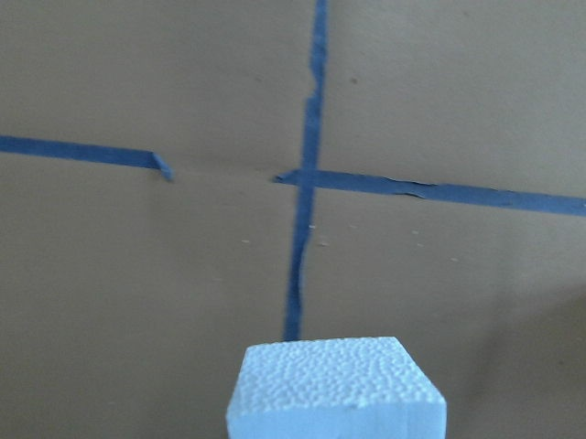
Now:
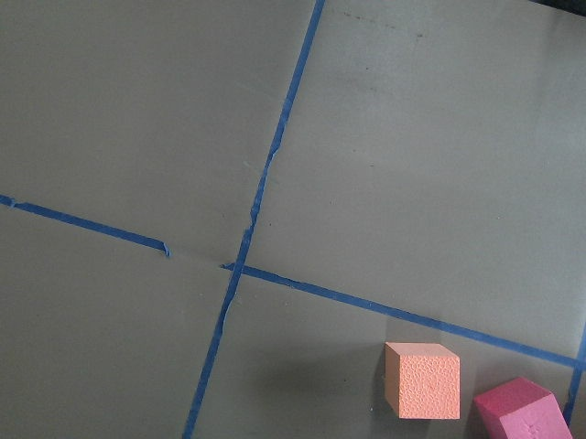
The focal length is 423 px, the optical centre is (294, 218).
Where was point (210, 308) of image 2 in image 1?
[266, 265]
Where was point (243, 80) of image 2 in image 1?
out of view
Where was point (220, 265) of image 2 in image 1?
[271, 179]
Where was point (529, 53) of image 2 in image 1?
out of view
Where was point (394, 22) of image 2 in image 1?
out of view
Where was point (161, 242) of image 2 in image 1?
[150, 154]
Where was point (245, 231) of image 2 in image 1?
[308, 103]
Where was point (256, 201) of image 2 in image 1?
[318, 39]
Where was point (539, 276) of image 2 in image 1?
out of view
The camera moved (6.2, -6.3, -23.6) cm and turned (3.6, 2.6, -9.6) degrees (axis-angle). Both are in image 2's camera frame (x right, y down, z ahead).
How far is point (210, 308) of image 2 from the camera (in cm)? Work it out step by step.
Match in image 1: (266, 265)
Lens distortion: small
Without the rotation = (266, 265) rotated by (-3.6, -2.6, 9.6) degrees = (237, 285)
Shift in x = 237 − 210 = 27 px
Pixels from centre = 237 − 294 = -57 px
Depth = (focal length × move right − pixels from centre × move ahead) / shift = (423 × 6.2 − (-57) × (-23.6)) / 27 = (2622.6 − 1345.2) / 27 = 1277.4 / 27 = 47.3 cm
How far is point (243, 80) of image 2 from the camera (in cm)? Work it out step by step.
Match in image 1: out of view, so can't triangulate
Estimated depth ≈ 49.1 cm
